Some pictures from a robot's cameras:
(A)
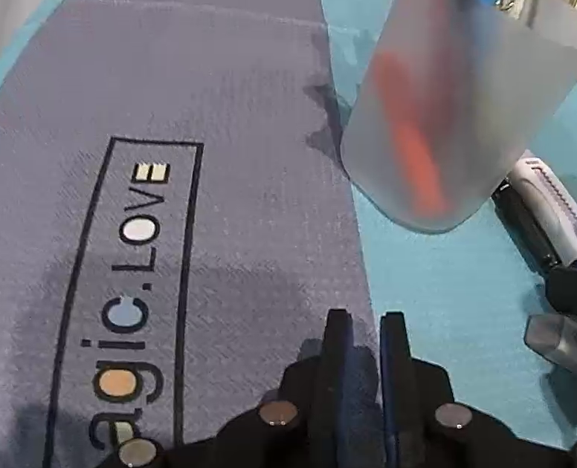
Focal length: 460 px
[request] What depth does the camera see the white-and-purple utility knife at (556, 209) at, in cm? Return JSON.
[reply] {"answer_cm": 18.1}
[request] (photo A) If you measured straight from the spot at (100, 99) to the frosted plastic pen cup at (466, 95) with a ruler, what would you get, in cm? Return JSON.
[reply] {"answer_cm": 15.3}
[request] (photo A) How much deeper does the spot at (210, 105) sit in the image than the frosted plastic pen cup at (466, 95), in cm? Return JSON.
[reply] {"answer_cm": 6.8}
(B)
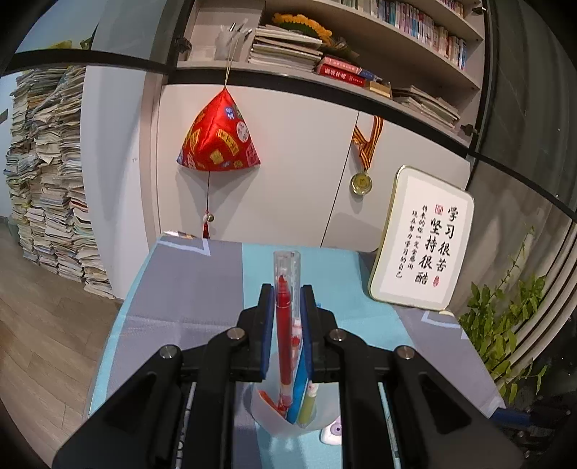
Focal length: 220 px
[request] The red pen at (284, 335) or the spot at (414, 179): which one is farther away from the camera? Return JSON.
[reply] {"answer": "spot at (414, 179)"}
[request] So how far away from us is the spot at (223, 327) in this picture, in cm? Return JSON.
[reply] {"answer_cm": 26.0}
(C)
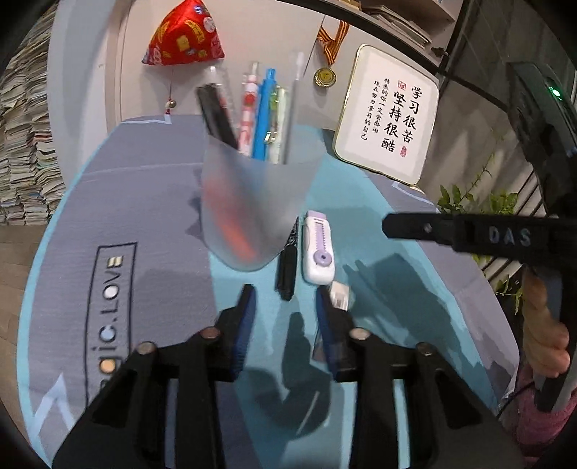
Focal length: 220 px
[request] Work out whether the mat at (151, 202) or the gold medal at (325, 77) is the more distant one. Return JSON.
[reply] {"answer": "gold medal"}
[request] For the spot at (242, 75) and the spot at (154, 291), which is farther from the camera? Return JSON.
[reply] {"answer": "spot at (242, 75)"}
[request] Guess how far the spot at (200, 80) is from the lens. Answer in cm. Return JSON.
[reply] {"answer_cm": 44.7}
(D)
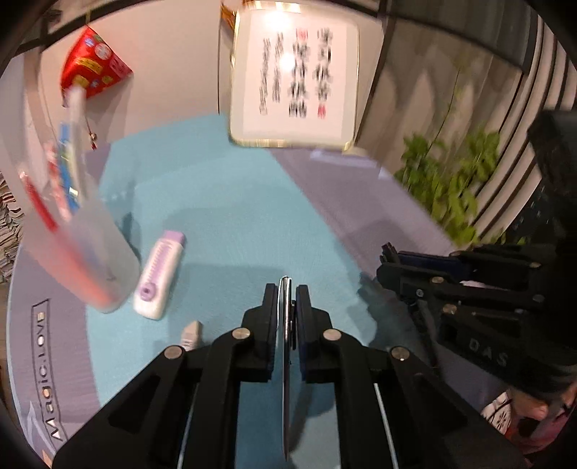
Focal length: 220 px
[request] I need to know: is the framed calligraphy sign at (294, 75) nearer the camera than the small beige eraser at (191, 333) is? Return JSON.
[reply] {"answer": false}
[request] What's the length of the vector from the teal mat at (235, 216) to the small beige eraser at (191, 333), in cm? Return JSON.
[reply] {"answer_cm": 12.2}
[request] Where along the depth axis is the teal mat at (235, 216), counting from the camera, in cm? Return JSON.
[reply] {"answer_cm": 21.4}
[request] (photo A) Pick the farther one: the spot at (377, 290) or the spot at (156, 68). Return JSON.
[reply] {"answer": "spot at (156, 68)"}
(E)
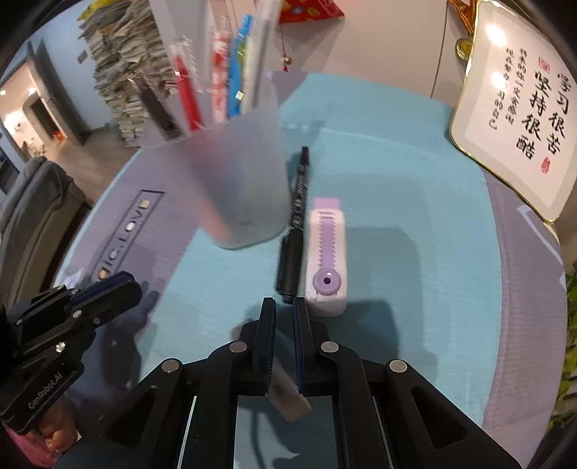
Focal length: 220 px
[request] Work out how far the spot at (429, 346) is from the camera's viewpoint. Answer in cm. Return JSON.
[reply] {"answer_cm": 10.8}
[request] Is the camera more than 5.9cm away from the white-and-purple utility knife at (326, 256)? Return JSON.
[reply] {"answer": true}
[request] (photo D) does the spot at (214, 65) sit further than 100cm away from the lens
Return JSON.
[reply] {"answer": false}
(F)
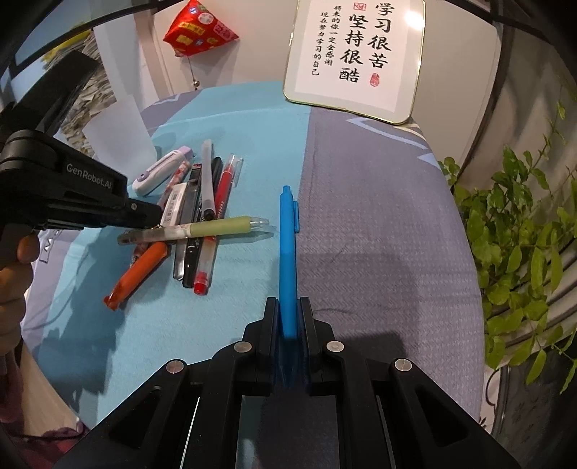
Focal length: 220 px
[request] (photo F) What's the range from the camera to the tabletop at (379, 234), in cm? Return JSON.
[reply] {"answer_cm": 15.3}
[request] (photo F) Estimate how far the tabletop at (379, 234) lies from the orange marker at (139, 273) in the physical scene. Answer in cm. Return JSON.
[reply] {"answer_cm": 17.9}
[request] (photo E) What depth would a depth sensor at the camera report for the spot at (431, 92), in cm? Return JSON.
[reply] {"answer_cm": 35.9}
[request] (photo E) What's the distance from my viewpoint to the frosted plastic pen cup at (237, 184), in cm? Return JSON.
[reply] {"answer_cm": 10.1}
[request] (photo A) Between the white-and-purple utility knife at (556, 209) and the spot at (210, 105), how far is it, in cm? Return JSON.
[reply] {"answer_cm": 16.4}
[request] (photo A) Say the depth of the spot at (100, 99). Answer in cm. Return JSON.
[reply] {"answer_cm": 18.7}
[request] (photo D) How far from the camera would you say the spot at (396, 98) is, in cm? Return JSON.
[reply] {"answer_cm": 64.9}
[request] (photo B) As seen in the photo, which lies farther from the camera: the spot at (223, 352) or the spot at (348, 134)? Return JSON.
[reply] {"answer": "spot at (348, 134)"}
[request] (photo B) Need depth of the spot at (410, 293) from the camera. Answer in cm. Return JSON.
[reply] {"answer_cm": 35.0}
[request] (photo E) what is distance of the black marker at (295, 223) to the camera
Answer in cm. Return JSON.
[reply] {"answer_cm": 15.0}
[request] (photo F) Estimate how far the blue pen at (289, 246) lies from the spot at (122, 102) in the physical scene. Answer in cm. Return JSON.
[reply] {"answer_cm": 24.2}
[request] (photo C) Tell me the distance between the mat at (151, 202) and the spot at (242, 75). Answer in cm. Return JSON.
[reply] {"answer_cm": 48.7}
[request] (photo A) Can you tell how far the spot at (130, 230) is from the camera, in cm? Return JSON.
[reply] {"answer_cm": 15.2}
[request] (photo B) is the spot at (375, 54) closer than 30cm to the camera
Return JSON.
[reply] {"answer": false}
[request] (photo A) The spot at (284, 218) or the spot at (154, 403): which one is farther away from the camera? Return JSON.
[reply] {"answer": "spot at (284, 218)"}
